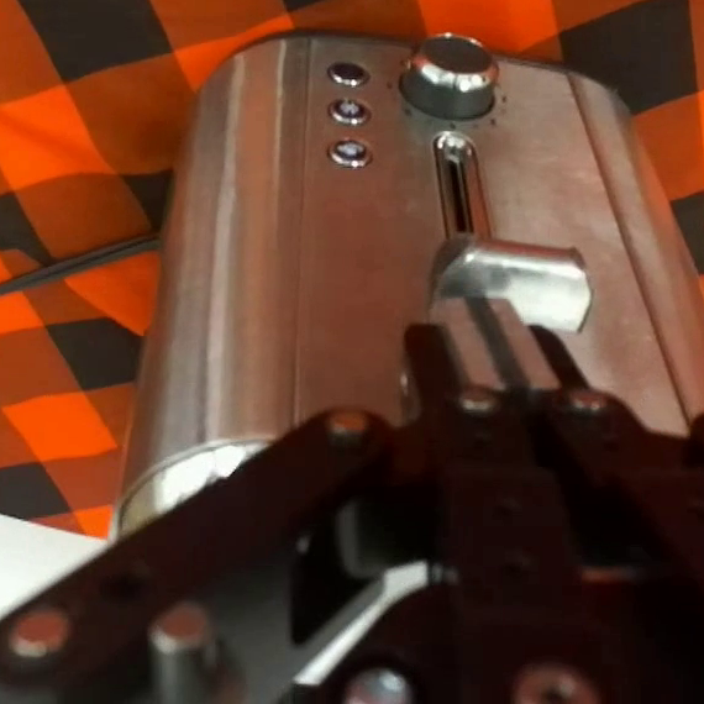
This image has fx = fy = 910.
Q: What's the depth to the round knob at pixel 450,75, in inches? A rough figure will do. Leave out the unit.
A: 10
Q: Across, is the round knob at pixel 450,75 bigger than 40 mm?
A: No
